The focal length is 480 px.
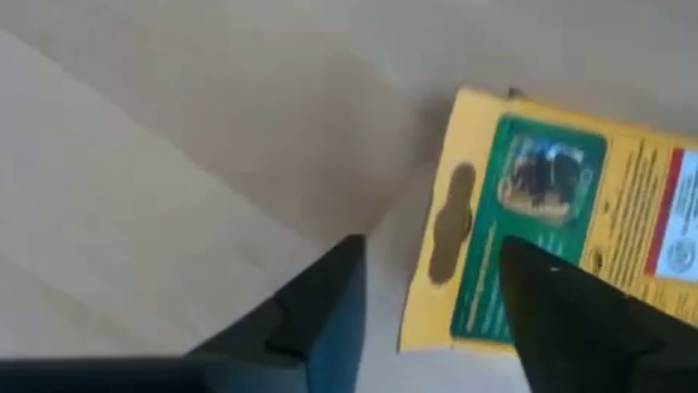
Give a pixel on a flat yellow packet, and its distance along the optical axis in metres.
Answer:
(604, 244), 0.123 metres

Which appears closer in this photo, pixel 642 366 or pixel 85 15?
pixel 642 366

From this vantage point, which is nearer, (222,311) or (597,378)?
(597,378)

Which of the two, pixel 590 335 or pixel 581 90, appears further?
pixel 581 90

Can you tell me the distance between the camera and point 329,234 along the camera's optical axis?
0.439 ft

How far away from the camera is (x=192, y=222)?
130 millimetres

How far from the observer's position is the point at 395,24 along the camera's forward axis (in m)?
0.125

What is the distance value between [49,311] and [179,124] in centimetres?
5.8

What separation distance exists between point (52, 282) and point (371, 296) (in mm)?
82

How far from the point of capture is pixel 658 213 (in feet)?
0.407

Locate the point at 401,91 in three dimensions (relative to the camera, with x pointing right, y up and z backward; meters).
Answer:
(0.014, 0.028, -0.129)

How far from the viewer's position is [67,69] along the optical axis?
0.398 ft

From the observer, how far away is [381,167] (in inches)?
5.19

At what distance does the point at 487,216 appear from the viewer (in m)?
0.117

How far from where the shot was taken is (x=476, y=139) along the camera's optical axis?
0.115m

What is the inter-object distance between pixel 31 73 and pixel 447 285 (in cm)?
11.2

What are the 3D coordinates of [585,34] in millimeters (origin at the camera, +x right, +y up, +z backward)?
(68, 46, -130)

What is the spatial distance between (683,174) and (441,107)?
0.069 metres
